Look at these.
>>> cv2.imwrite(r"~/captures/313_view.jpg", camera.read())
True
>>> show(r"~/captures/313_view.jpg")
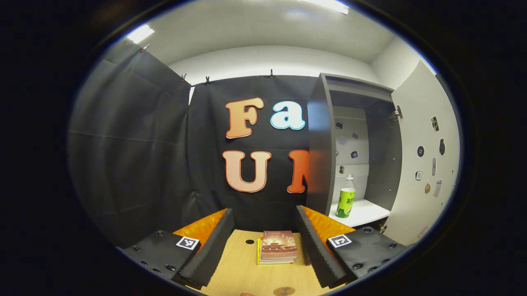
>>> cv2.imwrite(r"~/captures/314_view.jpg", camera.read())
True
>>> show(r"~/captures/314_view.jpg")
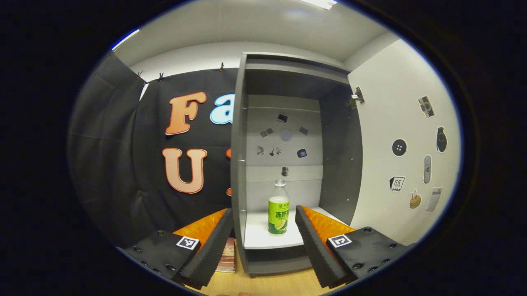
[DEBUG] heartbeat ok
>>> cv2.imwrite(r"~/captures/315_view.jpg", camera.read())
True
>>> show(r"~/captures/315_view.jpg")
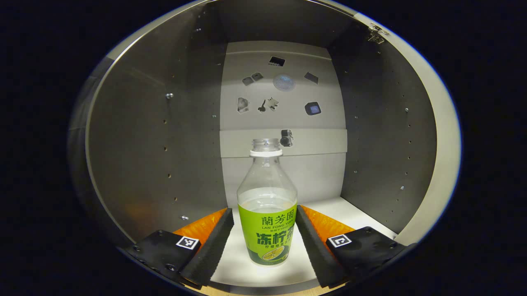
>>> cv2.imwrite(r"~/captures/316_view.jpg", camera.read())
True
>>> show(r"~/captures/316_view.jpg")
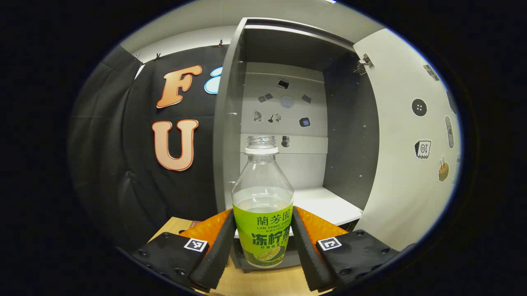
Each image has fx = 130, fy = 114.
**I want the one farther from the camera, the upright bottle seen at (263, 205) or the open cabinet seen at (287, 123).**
the open cabinet

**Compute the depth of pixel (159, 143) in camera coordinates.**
582 millimeters

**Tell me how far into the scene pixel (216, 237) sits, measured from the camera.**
77 millimeters

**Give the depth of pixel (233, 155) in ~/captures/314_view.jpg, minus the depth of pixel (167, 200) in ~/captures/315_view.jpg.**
155 millimeters

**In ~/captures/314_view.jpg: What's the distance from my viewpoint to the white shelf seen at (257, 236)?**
322 millimeters

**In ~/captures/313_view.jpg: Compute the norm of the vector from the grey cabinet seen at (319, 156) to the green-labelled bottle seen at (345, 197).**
217 millimeters

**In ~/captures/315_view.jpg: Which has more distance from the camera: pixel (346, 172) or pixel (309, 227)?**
pixel (346, 172)

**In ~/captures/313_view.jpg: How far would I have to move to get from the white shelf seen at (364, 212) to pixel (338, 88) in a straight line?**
607 millimeters

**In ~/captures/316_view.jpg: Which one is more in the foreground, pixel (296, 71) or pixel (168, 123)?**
pixel (296, 71)

